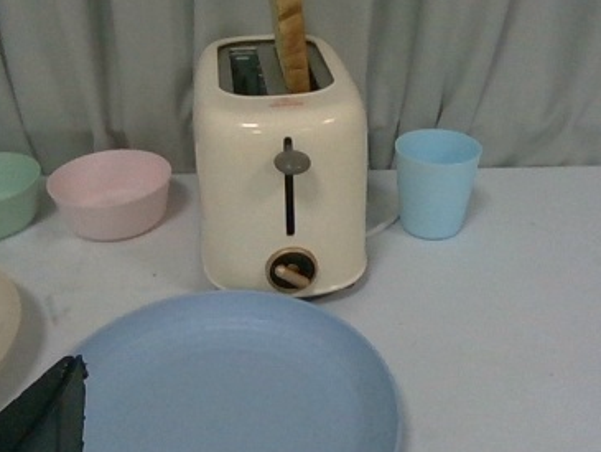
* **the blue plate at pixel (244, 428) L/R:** Left.
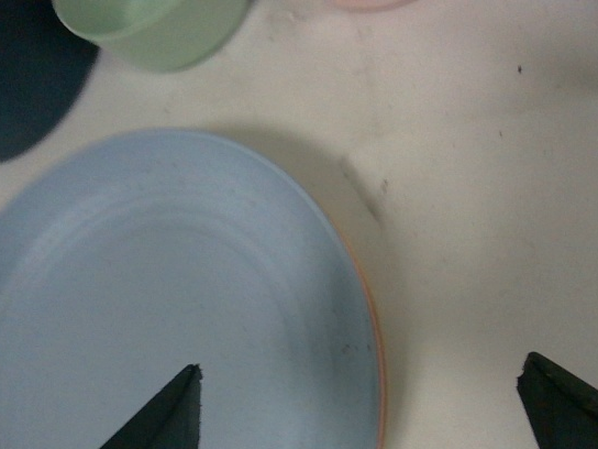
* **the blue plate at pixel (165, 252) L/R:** Left.
